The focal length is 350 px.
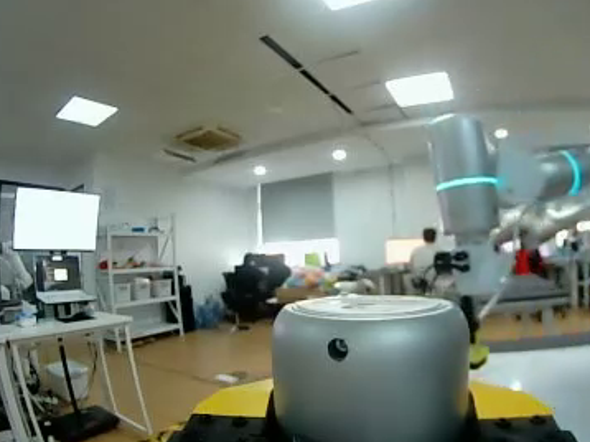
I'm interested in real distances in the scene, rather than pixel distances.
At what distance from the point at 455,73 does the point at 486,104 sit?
90.1 centimetres

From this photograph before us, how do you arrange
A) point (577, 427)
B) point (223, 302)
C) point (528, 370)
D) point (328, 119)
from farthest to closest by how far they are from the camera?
point (223, 302) > point (328, 119) > point (528, 370) > point (577, 427)

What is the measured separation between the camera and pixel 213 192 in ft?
19.579

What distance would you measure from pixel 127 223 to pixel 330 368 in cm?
518.7

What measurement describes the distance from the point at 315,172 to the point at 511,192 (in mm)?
5191

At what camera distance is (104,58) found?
2.384 m

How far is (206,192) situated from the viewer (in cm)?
588.4

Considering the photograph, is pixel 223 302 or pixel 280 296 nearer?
pixel 280 296

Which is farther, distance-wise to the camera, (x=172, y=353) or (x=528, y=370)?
(x=172, y=353)

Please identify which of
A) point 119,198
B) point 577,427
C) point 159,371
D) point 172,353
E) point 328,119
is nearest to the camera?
point 577,427

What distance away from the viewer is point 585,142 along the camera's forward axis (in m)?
3.776

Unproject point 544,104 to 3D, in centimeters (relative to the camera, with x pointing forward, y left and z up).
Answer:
(309.7, -277.0, 140.7)

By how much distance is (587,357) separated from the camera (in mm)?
479

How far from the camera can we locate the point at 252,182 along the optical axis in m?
6.116

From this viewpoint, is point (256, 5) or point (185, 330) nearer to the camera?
point (256, 5)

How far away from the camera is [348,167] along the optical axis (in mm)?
5396

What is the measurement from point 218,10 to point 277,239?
13.519ft

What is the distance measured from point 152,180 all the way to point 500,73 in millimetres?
4800

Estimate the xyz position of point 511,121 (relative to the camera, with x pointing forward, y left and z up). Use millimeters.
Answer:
(3524, -2557, 1266)

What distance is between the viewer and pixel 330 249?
5.396 m

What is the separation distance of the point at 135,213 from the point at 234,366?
9.210 feet

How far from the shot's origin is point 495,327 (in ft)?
10.231

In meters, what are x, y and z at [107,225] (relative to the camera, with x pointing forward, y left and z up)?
(4.384, 2.642, -0.030)
